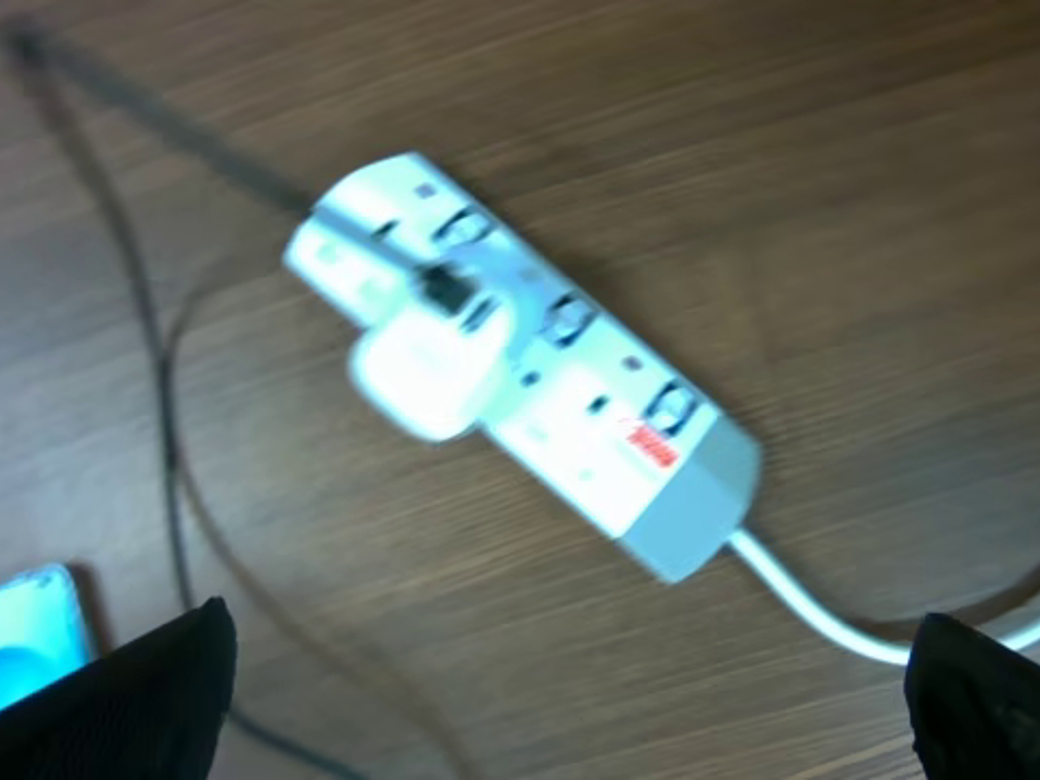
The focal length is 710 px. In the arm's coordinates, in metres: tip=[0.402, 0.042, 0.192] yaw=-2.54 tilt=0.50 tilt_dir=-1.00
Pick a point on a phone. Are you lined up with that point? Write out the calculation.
Phone: at (3, 640)
Going straight down, the gripper lands at: (563, 503)
Gap right in the image ≈ -0.230 m
Gap up in the image ≈ -0.057 m
Image right, in the arm's axes = (cos(yaw), sin(yaw)) = (cos(-2.54), sin(-2.54)) = (-0.824, -0.566)
Image up, in the arm's axes = (-sin(yaw), cos(yaw)) = (0.566, -0.824)
Move = gap right × image right + gap up × image up = -0.230 × (-0.824, -0.566) + (-0.057) × (0.566, -0.824) = (0.157, 0.177) m
Target = tip + move = (0.402, 0.042) + (0.157, 0.177) = (0.559, 0.219) m
Length of the move = √(0.157² + 0.177²) = 0.237 m
Lined up (within 0.02 m)? 0.237 ≥ 0.02, so no
